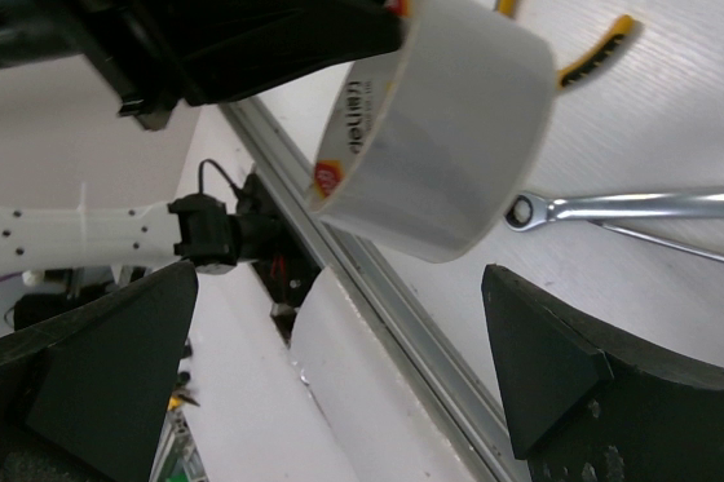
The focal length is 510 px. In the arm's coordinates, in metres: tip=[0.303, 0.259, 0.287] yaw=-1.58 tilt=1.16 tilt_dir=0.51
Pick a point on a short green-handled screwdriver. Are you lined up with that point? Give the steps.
Short green-handled screwdriver: at (653, 239)
Where the gripper would land if it went straight down: (665, 254)
Error right in the image ≈ -0.006 m
Error up in the image ≈ 0.009 m
Image right, in the arm's axes = (cos(yaw), sin(yaw)) = (cos(-1.58), sin(-1.58)) = (-0.009, -1.000)
Image up, in the arm's axes = (-sin(yaw), cos(yaw)) = (1.000, -0.009)
Move = error right × image right + error up × image up = -0.006 × (-0.009, -1.000) + 0.009 × (1.000, -0.009) = (0.009, 0.006) m
New position = tip + move = (0.303, 0.259) + (0.009, 0.006) = (0.312, 0.265) m
Distance to move = √(0.009² + 0.006²) = 0.011 m
Lined up (within 0.02 m)? 0.011 < 0.02, so yes
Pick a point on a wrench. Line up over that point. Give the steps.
Wrench: at (533, 211)
Where the gripper would land if it went straight down: (665, 254)
Error right in the image ≈ -0.090 m
Error up in the image ≈ 0.031 m
Image right, in the arm's axes = (cos(yaw), sin(yaw)) = (cos(-1.58), sin(-1.58)) = (-0.009, -1.000)
Image up, in the arm's axes = (-sin(yaw), cos(yaw)) = (1.000, -0.009)
Move = error right × image right + error up × image up = -0.090 × (-0.009, -1.000) + 0.031 × (1.000, -0.009) = (0.032, 0.090) m
New position = tip + move = (0.303, 0.259) + (0.032, 0.090) = (0.335, 0.349) m
Distance to move = √(0.032² + 0.090²) = 0.096 m
Lined up to begin with (within 0.02 m)? 0.096 ≥ 0.02, so no
